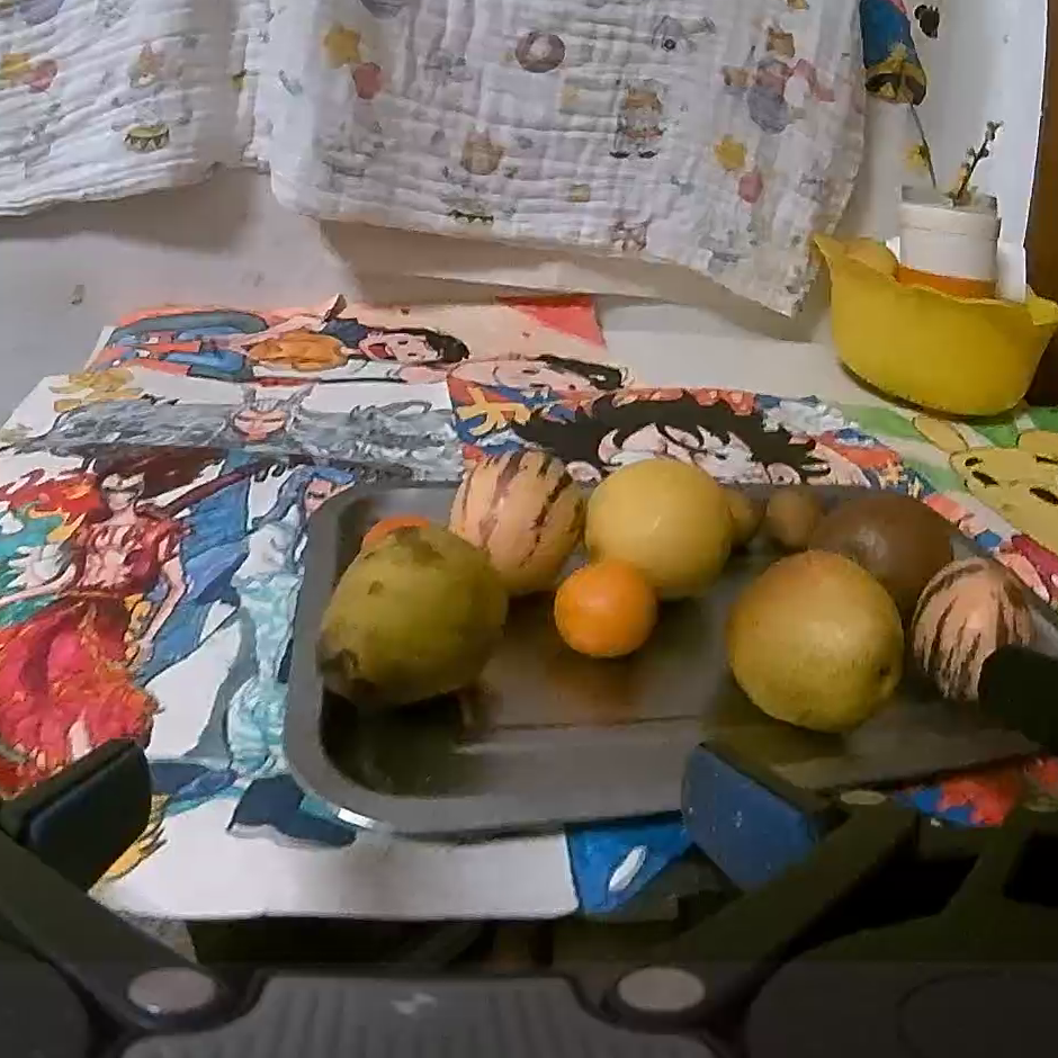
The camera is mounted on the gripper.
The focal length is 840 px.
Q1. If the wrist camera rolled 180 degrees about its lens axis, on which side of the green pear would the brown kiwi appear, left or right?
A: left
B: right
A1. A

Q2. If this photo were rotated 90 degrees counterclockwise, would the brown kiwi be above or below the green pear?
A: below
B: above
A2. B

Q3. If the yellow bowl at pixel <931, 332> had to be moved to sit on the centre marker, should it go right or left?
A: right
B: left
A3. B

